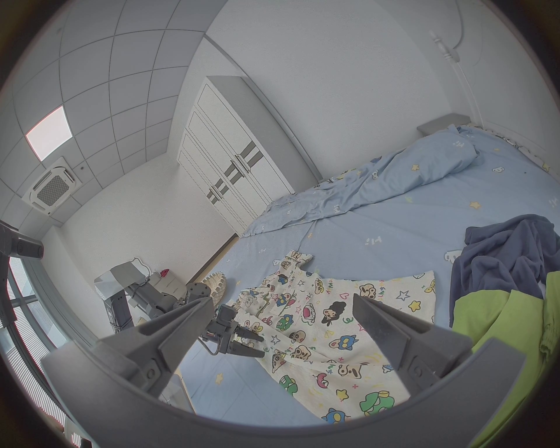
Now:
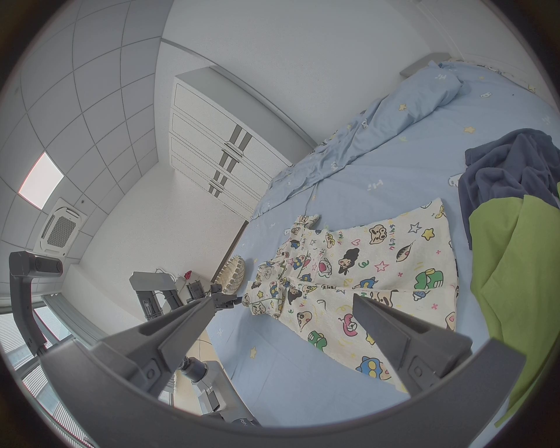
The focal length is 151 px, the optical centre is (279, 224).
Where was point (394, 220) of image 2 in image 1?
[385, 283]
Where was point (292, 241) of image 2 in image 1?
[280, 276]
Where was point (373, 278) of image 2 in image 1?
[353, 336]
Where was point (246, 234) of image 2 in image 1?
[234, 250]
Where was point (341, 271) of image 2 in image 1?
[324, 321]
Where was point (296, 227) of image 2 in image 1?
[287, 262]
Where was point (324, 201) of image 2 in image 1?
[320, 242]
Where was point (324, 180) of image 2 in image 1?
[324, 220]
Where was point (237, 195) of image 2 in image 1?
[233, 207]
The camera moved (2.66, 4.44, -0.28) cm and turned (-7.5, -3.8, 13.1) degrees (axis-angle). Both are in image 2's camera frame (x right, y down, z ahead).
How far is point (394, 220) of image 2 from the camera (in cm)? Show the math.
In image 1: (385, 283)
Lens distortion: too large to triangulate
Depth ≈ 27.6 cm
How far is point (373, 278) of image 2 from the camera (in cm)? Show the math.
In image 1: (353, 336)
Lens distortion: too large to triangulate
Depth ≈ 24.9 cm
